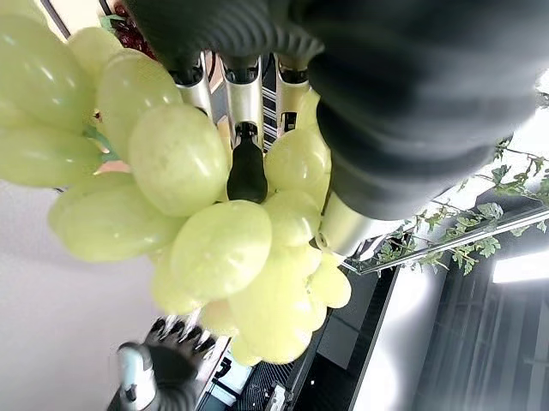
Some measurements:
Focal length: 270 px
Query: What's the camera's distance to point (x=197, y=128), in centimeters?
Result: roughly 7.7 centimeters
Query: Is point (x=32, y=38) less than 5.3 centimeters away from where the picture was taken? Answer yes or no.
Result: no
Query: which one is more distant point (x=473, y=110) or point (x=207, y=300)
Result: point (x=207, y=300)
